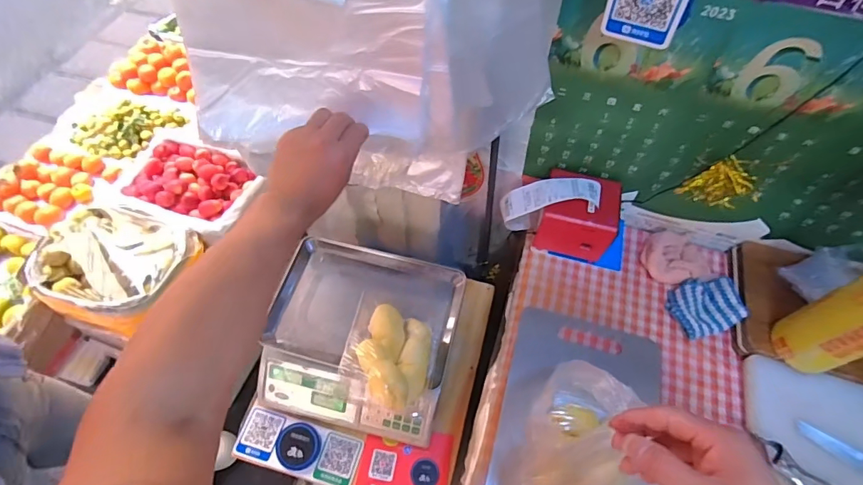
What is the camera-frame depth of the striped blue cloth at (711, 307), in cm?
76.9
